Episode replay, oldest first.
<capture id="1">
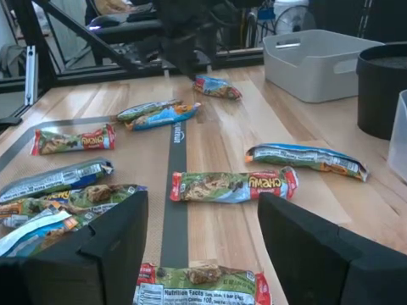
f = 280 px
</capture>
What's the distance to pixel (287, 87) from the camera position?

Around 0.554 m.

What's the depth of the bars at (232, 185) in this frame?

Around 0.294 m.

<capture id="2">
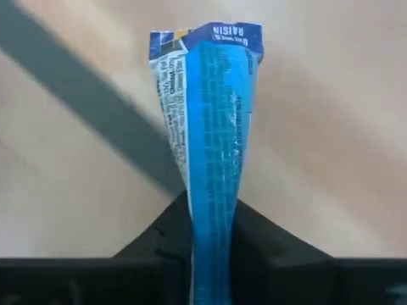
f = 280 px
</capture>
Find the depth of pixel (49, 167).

Around 0.144 m.

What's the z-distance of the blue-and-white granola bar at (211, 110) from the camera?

Around 0.085 m.

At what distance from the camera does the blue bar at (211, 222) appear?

Around 0.080 m.

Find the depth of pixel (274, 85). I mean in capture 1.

Around 0.597 m.

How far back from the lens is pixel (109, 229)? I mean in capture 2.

Around 0.147 m.

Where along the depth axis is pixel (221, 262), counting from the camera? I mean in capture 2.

Around 0.080 m.

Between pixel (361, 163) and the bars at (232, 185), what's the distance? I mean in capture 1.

Around 0.154 m.

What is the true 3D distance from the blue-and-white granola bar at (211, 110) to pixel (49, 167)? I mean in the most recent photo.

Around 0.107 m.

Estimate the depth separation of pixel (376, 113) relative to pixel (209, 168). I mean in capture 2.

Around 0.060 m.

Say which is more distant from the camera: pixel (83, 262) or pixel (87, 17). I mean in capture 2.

Pixel (87, 17).

